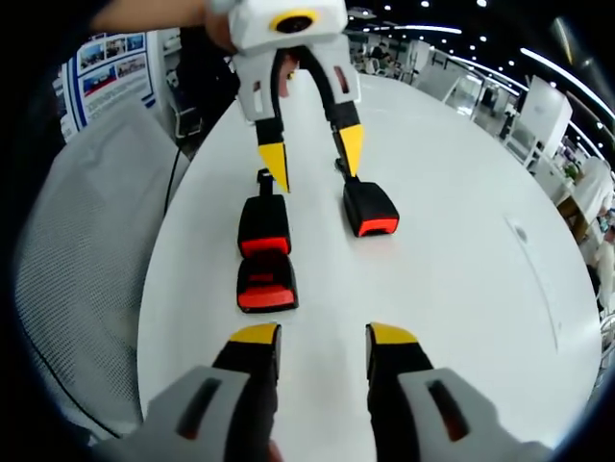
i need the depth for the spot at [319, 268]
19.4 cm
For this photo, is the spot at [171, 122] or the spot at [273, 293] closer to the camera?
the spot at [273, 293]
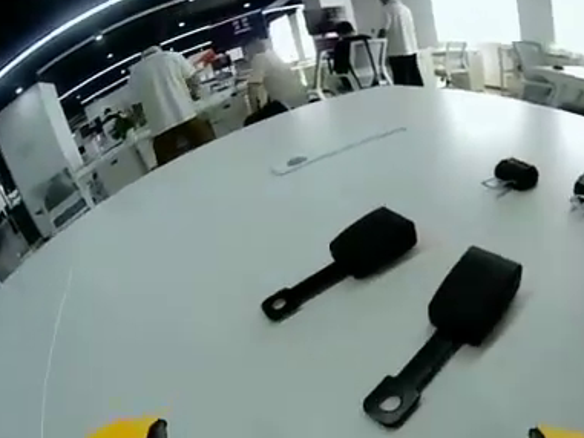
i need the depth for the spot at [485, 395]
15.6 cm
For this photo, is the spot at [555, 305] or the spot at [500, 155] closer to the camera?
the spot at [555, 305]
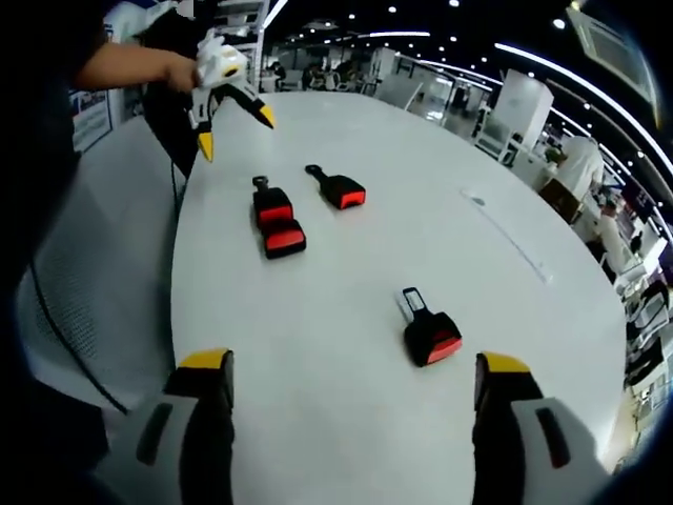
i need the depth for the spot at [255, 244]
27.1 cm
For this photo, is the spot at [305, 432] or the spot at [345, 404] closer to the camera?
the spot at [305, 432]
